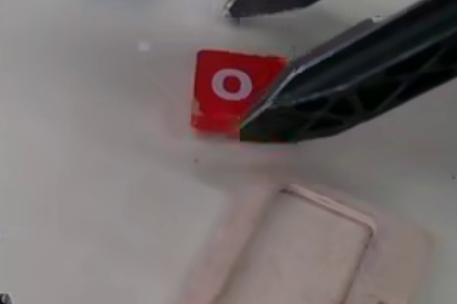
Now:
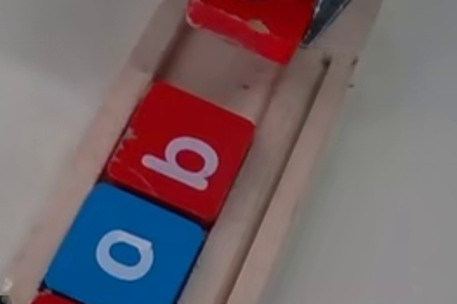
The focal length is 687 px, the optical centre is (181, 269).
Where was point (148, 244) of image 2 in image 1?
out of view
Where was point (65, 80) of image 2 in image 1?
out of view
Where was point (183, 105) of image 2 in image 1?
out of view
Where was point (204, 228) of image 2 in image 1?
out of view
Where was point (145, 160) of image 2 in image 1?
out of view
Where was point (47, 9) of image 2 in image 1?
[100, 247]
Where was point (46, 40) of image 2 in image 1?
[97, 280]
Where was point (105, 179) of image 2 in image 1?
out of view
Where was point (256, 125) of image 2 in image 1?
out of view
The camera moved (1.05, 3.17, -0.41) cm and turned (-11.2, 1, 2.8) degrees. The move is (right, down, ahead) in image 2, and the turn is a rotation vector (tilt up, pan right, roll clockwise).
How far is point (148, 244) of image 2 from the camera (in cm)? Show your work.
In image 1: out of view, so can't triangulate
Estimated depth ≈ 17.2 cm
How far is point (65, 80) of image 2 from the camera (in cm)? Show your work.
In image 1: out of view, so can't triangulate
Estimated depth ≈ 19.1 cm
